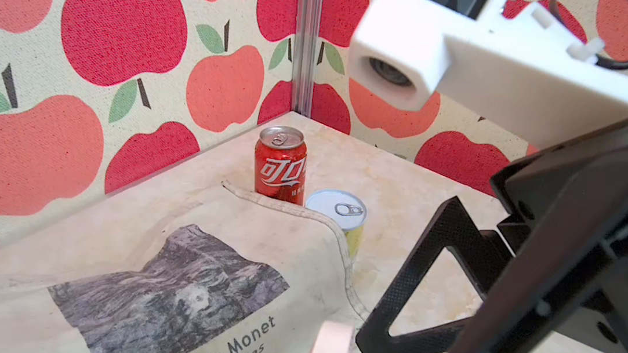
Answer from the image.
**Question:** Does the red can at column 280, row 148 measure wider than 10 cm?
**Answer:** no

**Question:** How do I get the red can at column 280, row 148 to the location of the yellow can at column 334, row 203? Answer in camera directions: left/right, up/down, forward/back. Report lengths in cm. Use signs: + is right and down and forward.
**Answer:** [+6.6, +5.9, +2.1]

